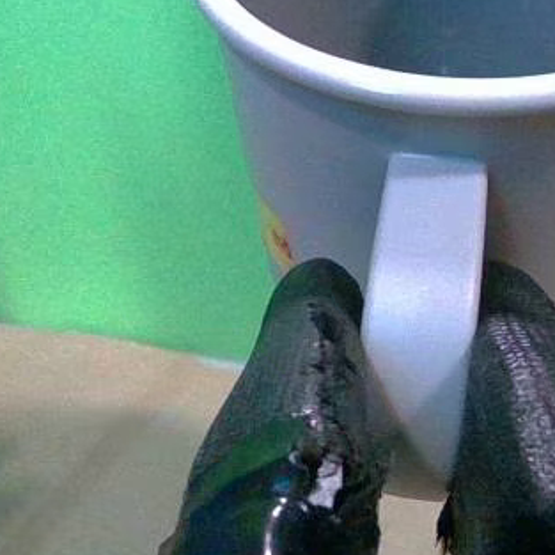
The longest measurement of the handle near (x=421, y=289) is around 1.2 inches.
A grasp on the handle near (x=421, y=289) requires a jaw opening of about 0.5 inches.
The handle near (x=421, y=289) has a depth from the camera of 2.9 inches.
